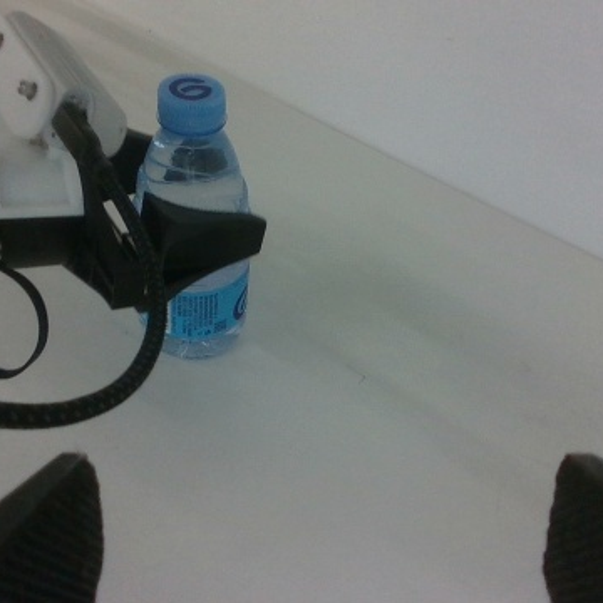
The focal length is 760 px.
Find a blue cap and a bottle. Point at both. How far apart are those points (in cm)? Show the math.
Blue cap: pixel (191, 99), depth ~ 34.0 cm
Bottle: pixel (191, 173), depth ~ 35.7 cm
Difference across the image ~ 3.0 cm
Depth difference = 35.7 - 34.0 = 1.7 cm
Straight-line distance = sqrt(difference across the image**2 + depth difference**2) = sqrt(3.0**2 + 1.7**2) = 3.4 cm
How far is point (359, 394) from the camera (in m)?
0.455
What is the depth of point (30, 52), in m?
0.283
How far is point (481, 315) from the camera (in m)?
0.514
